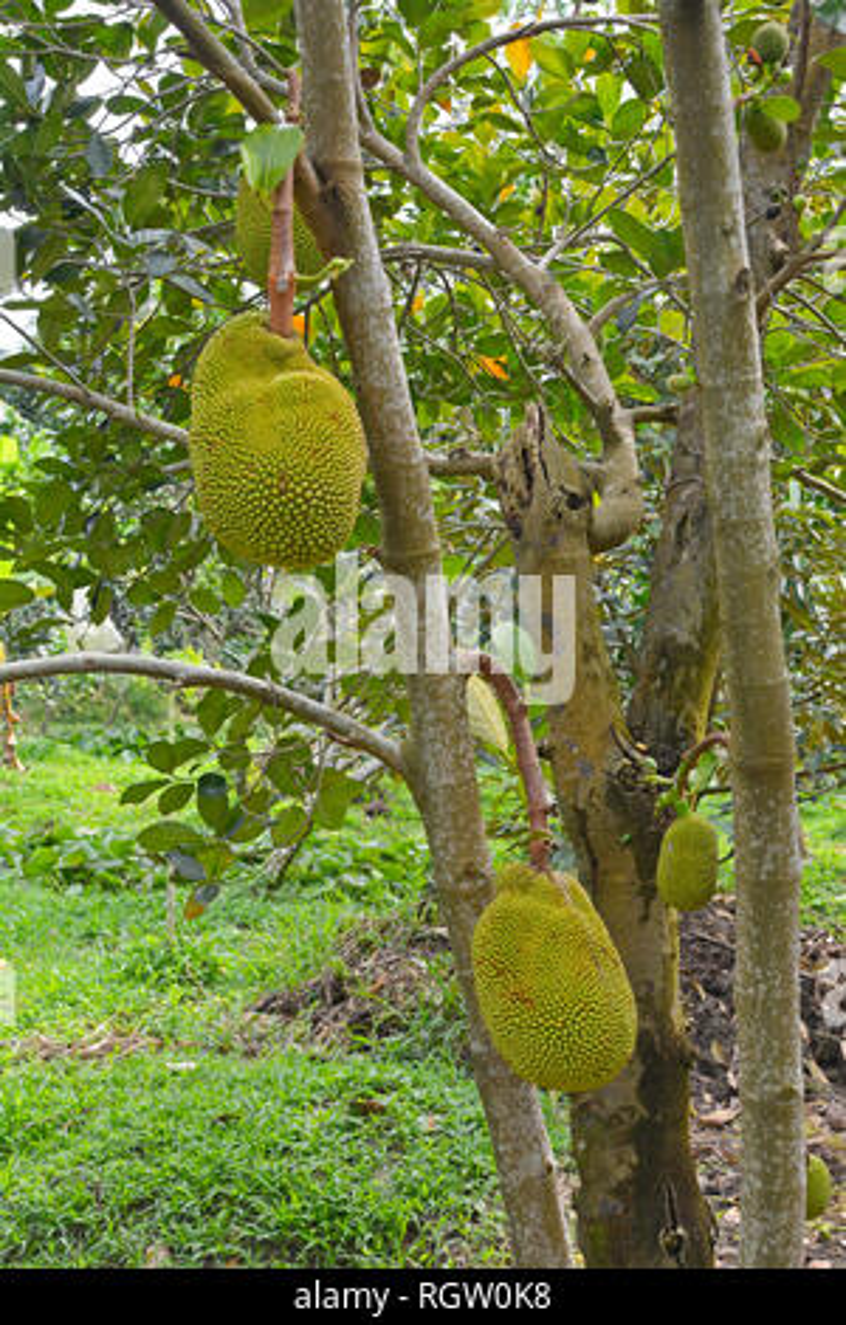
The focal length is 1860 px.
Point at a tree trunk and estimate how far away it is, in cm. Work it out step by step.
Position in the image: (618, 886)
Edges: (534, 413), (661, 1267)
Span in the image = sqrt((661 - 534)^2 + (1267 - 413)^2) = 863 px
Actual span ≈ 148.0 cm
Depth = focal length * actual span / span in the image = 1860 * 148.0 / 863 = 319.0 cm
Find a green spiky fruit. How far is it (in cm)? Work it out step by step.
Position in the image: (274, 446)
Edges: (241, 314), (303, 568)
Span in the image = sqrt((303 - 241)^2 + (568 - 314)^2) = 261 px
Actual span ≈ 33.0 cm
Depth = focal length * actual span / span in the image = 1860 * 33.0 / 261 = 235.2 cm
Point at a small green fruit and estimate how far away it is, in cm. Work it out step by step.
Position in the image: (689, 864)
Edges: (681, 909), (695, 816)
Span in the image = sqrt((695 - 681)^2 + (909 - 816)^2) = 94 px
Actual span ≈ 15.2 cm
Depth = focal length * actual span / span in the image = 1860 * 15.2 / 94 = 300.8 cm
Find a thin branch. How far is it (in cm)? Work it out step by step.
Position in the image: (497, 43)
Edges: (410, 111), (652, 15)
Span in the image = sqrt((652 - 410)^2 + (111 - 15)^2) = 260 px
Actual span ≈ 47.6 cm
Depth = focal length * actual span / span in the image = 1860 * 47.6 / 260 = 340.5 cm
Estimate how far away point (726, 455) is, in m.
2.469
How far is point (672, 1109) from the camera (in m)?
3.179
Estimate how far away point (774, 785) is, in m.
2.473
